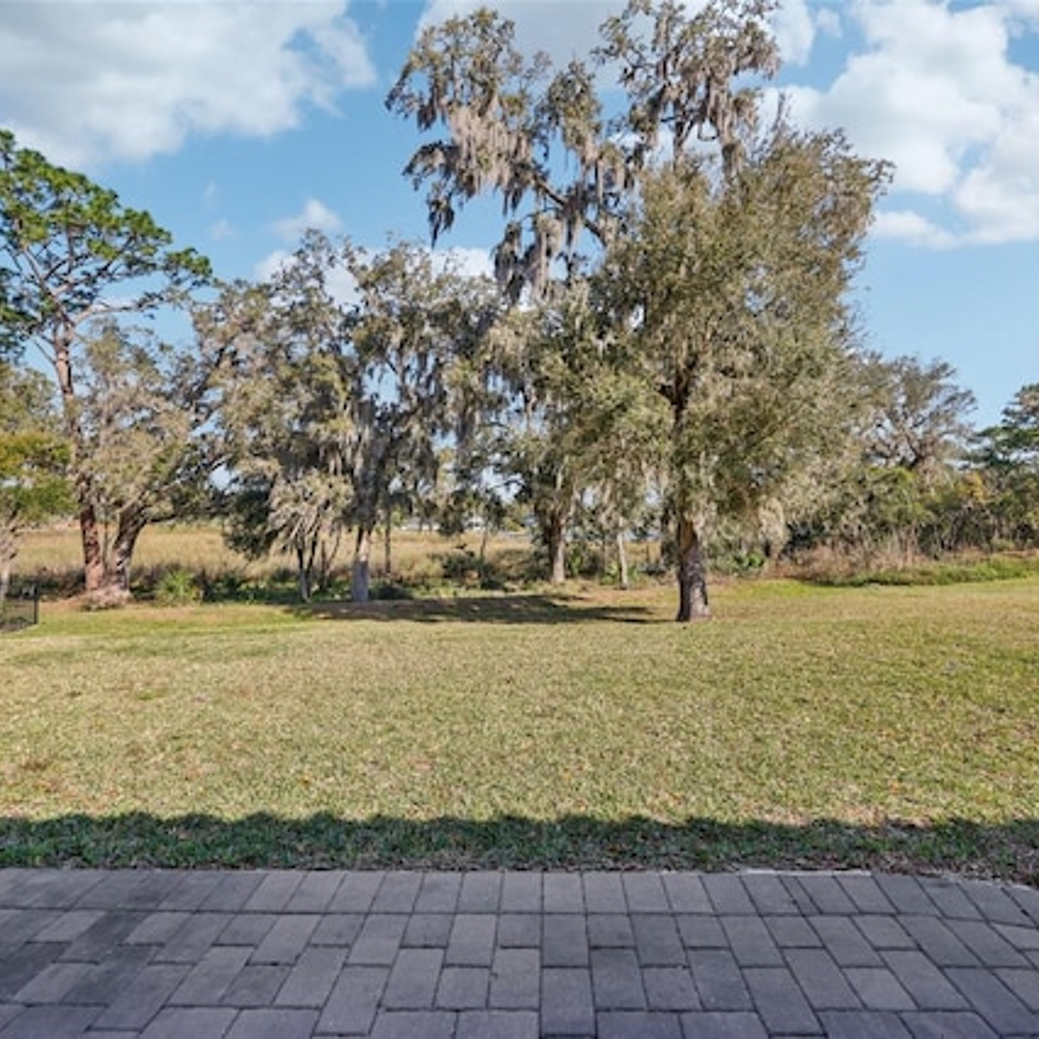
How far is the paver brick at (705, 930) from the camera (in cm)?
239.7
